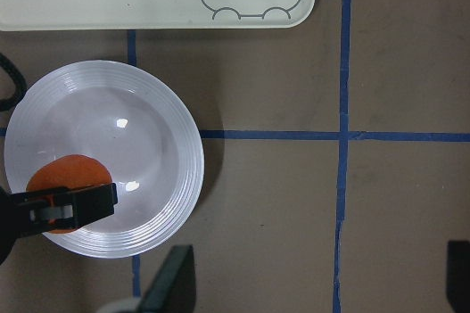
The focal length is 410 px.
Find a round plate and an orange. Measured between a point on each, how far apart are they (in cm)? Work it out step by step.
Round plate: at (108, 111), depth: about 47.3 cm
Orange: at (74, 171), depth: about 39.8 cm
Gap across the image: about 5.6 cm
Depth gap = 47.3 - 39.8 = 7.5 cm
Straight-line distance = sqrt(gap across the image^2 + depth gap^2) = sqrt(5.6^2 + 7.5^2) = 9.4 cm
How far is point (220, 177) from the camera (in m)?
0.490
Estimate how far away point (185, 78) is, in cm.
47.7
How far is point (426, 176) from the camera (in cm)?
48.7
